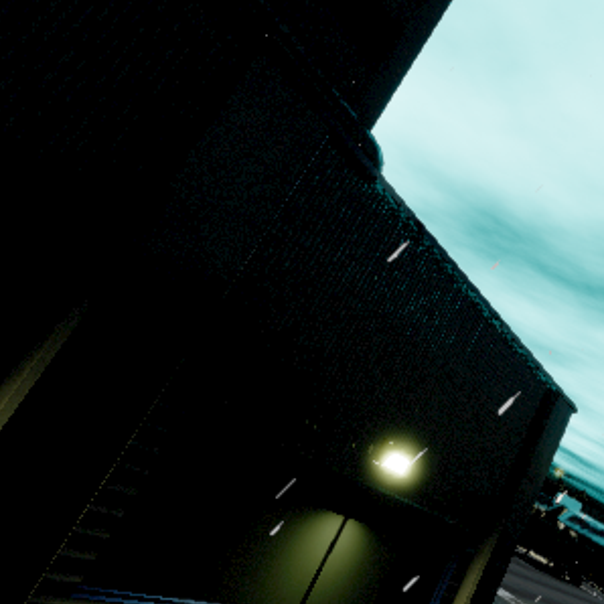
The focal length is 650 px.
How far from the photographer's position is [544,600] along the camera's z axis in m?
37.9

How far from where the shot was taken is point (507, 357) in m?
9.31

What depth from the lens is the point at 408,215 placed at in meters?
6.37

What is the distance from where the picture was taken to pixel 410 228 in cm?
668

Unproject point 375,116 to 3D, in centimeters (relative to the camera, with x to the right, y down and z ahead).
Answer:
(205, -508, 1704)

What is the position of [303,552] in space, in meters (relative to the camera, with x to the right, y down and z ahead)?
(0.09, 2.58, 7.54)

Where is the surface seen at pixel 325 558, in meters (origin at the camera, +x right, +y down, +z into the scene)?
(0.34, 2.75, 7.82)

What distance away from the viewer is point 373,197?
6.33 m

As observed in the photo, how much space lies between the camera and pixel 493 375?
9163 millimetres

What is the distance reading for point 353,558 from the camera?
827 cm

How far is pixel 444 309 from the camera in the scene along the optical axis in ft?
25.6

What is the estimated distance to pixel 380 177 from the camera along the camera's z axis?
5.91 metres
